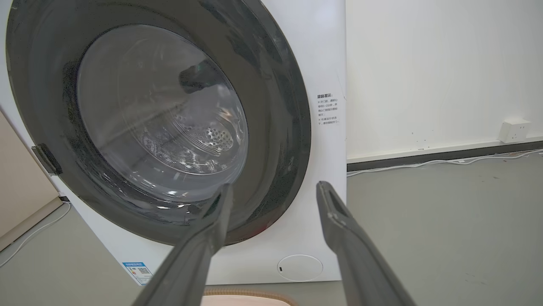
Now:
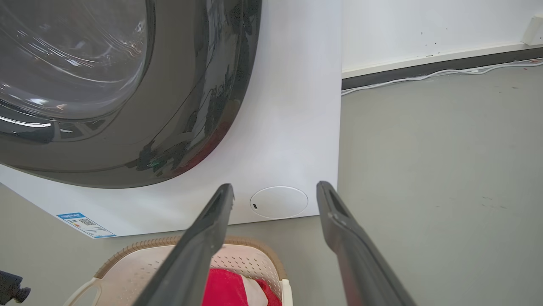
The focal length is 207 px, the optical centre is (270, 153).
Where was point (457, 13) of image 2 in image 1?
[438, 120]
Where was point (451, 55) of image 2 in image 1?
[438, 148]
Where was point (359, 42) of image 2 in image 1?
[362, 138]
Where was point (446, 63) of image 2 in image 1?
[435, 155]
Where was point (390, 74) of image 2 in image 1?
[390, 161]
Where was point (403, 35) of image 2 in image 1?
[396, 134]
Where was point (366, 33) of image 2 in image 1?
[367, 133]
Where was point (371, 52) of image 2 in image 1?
[372, 145]
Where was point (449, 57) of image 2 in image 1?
[437, 150]
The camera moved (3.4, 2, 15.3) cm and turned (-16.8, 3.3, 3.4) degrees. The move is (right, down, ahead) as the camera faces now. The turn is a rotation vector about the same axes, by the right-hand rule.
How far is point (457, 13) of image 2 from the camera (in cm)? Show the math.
In image 1: (438, 120)
Lens distortion: too large to triangulate
Depth ≈ 51.9 cm
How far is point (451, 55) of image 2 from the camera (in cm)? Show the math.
In image 1: (438, 148)
Lens distortion: too large to triangulate
Depth ≈ 59.4 cm
